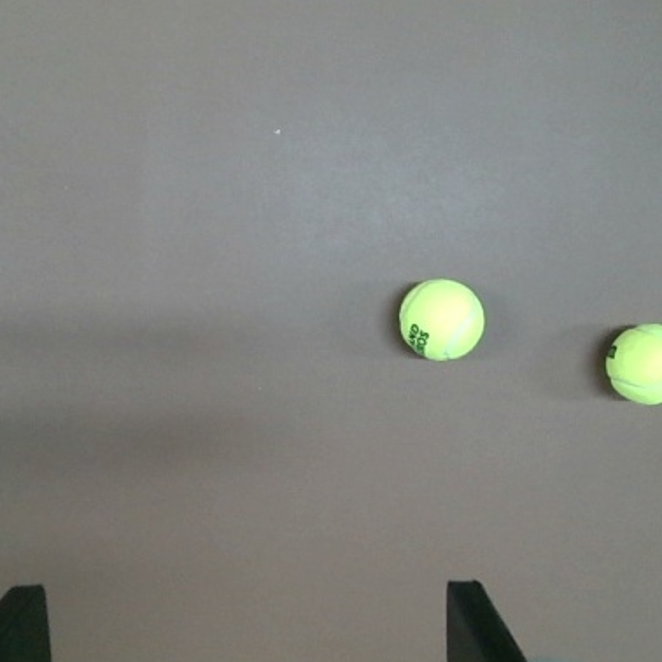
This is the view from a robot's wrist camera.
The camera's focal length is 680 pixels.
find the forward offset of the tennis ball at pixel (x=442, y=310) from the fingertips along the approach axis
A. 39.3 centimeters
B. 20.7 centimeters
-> A
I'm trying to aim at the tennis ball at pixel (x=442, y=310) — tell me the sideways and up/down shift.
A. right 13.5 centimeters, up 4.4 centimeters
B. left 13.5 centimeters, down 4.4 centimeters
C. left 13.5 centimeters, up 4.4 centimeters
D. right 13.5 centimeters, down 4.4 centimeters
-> A
